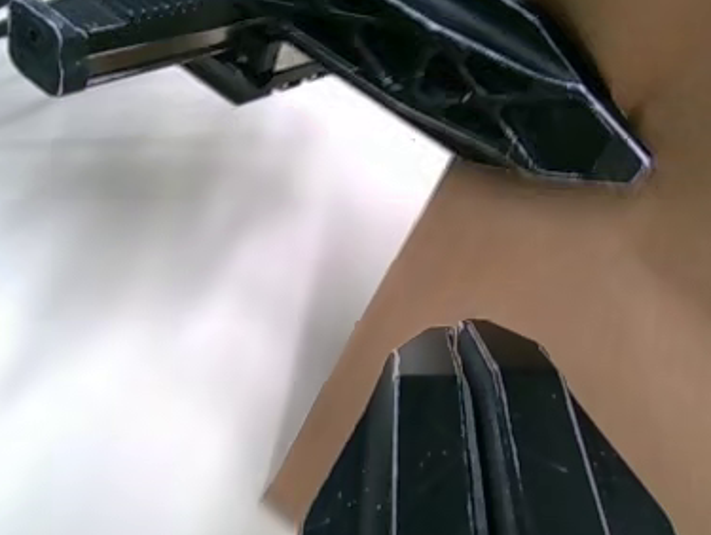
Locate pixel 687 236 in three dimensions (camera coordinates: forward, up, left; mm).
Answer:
(106, 5, -48)

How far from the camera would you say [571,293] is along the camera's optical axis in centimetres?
11.4

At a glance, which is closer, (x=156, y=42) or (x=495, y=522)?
(x=495, y=522)

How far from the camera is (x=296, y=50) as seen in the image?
0.14m

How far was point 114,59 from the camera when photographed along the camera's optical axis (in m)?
0.13

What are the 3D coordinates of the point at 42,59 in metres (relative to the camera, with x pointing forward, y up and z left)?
(0.124, 0.033, 0.050)

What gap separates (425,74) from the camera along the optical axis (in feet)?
0.41

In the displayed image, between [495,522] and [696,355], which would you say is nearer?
[495,522]

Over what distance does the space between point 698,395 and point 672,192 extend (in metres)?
0.03

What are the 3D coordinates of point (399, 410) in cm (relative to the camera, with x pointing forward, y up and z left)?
(7.0, -1.3, -0.4)

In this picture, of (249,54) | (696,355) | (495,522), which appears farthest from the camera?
(249,54)

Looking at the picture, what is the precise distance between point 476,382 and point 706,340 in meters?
0.05

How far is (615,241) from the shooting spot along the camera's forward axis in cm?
11.2

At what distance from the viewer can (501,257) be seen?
0.12 meters

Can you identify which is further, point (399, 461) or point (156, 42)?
point (156, 42)

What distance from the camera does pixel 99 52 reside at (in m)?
0.13

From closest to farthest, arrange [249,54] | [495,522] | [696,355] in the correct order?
1. [495,522]
2. [696,355]
3. [249,54]

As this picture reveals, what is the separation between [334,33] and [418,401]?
0.280ft

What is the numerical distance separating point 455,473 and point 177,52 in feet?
0.34

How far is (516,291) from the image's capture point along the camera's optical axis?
0.12 metres

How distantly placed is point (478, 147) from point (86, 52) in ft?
0.21

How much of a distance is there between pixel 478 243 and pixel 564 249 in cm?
1.6

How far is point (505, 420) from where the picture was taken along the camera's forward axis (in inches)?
2.67
